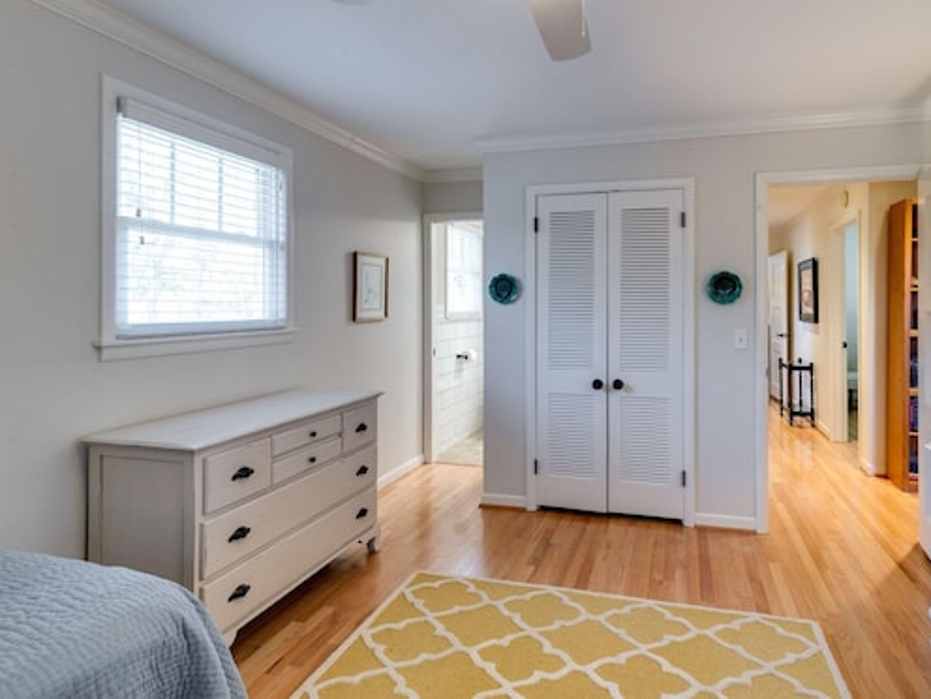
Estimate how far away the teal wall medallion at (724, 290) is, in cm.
309.8
